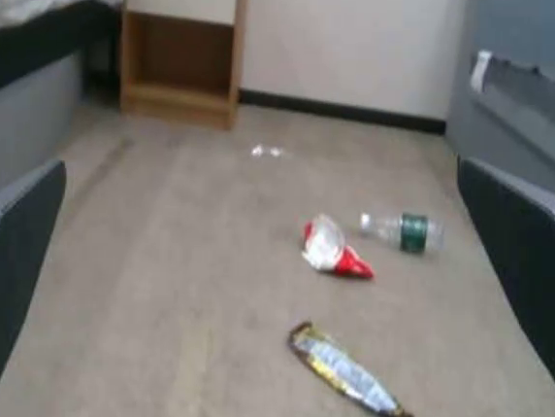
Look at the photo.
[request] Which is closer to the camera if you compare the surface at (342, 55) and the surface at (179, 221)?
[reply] For the surface at (342, 55) versus the surface at (179, 221), closer to the camera is the surface at (179, 221).
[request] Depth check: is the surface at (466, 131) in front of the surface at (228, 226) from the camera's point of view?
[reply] no
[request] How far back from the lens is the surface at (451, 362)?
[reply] The distance from the camera to the surface at (451, 362) is 85 centimeters.
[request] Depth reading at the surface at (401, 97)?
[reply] The camera is separated from the surface at (401, 97) by 194 centimeters.
